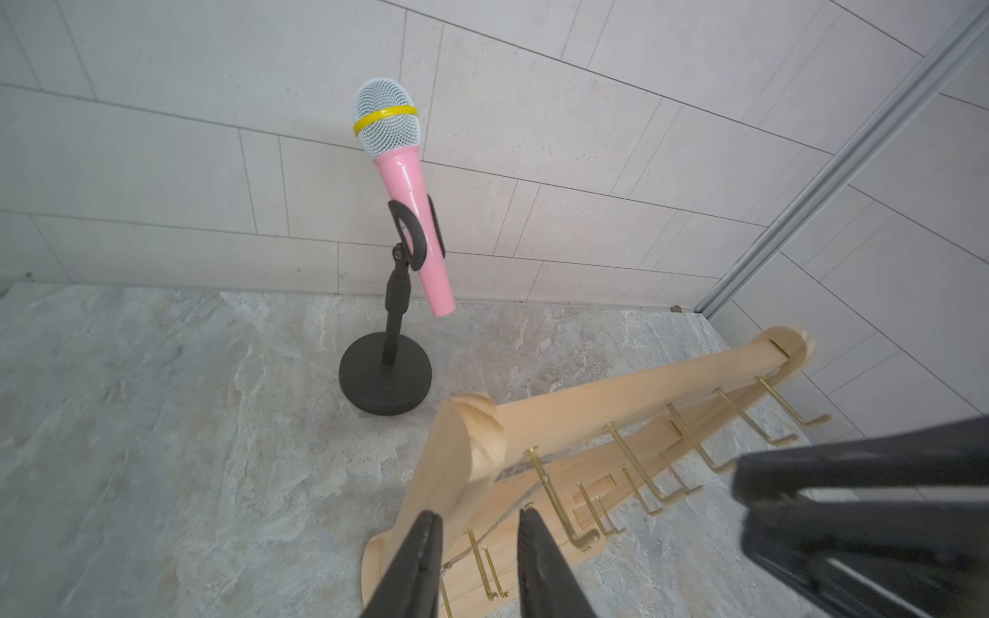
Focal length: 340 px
The forward distance from the fingertips along the approach axis to the pink microphone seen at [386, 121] is 22 centimeters.
Ignoring sideways offset, the black stand seen at [386, 372] is ahead of the fingertips along the tool axis by 28 centimeters.
The lateral correction needed for the black stand seen at [386, 372] is to the left.
